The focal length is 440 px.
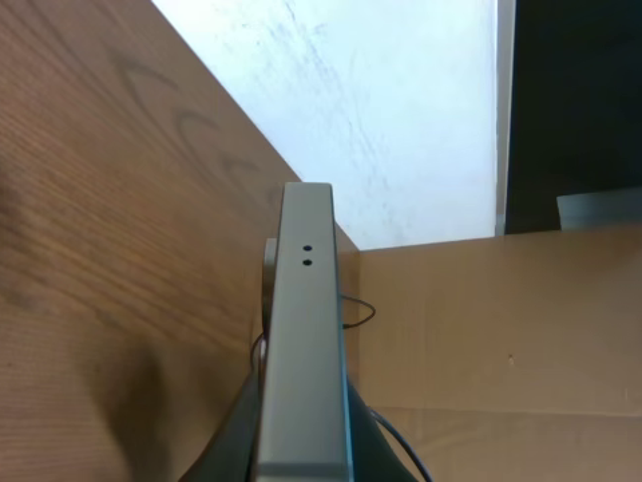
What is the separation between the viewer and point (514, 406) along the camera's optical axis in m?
0.963

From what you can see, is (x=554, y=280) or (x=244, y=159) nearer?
(x=244, y=159)

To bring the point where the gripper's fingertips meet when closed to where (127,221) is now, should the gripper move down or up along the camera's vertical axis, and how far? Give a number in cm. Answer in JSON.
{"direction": "up", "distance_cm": 5.3}

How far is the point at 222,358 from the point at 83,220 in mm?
263

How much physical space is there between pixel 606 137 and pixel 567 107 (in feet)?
0.476

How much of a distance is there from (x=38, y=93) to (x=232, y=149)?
30.3 cm

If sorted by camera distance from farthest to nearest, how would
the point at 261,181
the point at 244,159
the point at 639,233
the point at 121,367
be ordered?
the point at 639,233, the point at 261,181, the point at 244,159, the point at 121,367

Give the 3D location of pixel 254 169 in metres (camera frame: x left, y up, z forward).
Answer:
(0.105, 0.112, 0.681)

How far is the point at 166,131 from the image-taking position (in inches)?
18.95

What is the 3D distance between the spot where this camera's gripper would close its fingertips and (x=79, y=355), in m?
0.325

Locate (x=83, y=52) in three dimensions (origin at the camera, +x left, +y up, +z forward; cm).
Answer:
(21.3, 16.8, 38.0)

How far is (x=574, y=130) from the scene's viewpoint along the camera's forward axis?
2.602 feet

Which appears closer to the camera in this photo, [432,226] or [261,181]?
[261,181]

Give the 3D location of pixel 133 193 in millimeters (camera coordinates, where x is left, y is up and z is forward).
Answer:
(187, 47, 425)

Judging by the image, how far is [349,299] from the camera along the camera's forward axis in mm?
1121

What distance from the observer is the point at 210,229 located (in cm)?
54.9

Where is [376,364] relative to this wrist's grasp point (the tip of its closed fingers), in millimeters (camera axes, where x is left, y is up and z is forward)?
(-143, -280, 1009)

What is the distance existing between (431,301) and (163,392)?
0.810m

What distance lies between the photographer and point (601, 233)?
102.5cm

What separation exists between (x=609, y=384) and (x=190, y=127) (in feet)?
3.135

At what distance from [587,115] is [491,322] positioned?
50.4cm

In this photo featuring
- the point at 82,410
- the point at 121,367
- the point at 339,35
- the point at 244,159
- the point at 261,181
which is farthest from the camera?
the point at 261,181

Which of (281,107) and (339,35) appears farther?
(281,107)

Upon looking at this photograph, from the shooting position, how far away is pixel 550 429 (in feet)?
3.025

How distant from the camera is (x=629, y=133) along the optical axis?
80.8 centimetres

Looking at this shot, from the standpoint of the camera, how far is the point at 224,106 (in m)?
0.607

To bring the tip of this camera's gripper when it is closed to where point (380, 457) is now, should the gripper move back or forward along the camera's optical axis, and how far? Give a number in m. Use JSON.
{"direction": "back", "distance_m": 0.035}
